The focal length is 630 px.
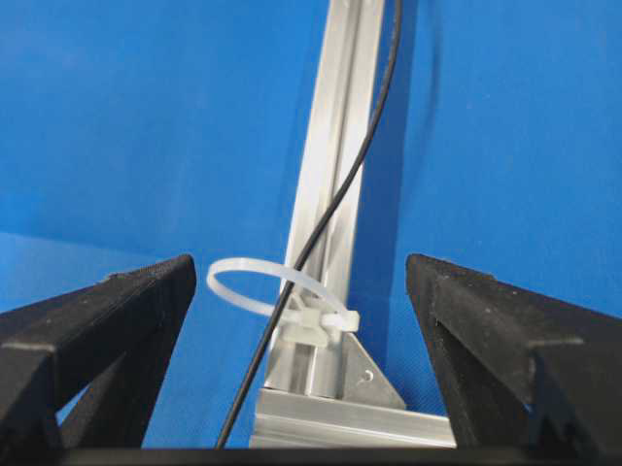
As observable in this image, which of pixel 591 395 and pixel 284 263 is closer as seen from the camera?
pixel 591 395

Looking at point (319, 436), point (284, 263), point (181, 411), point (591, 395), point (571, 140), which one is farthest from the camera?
point (571, 140)

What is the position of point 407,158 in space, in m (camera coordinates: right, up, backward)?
(0.054, 0.044, -0.336)

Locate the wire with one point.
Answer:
(243,389)

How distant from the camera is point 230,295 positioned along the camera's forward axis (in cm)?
24.9

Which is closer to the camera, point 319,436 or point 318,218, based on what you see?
point 319,436

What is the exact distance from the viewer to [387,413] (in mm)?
249

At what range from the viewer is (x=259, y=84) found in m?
0.35

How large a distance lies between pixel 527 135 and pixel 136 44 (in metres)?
0.23

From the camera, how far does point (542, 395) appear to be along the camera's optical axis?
0.267ft

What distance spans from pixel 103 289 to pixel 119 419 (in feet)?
0.08

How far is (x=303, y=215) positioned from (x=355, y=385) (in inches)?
3.16

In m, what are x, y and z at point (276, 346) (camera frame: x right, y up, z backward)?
(-0.013, -0.043, -0.259)

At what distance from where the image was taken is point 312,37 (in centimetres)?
36.7

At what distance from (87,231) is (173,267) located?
0.612 ft

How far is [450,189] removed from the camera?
1.079 ft

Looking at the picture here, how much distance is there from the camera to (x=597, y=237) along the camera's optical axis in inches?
12.64

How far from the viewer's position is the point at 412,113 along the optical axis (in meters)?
0.35
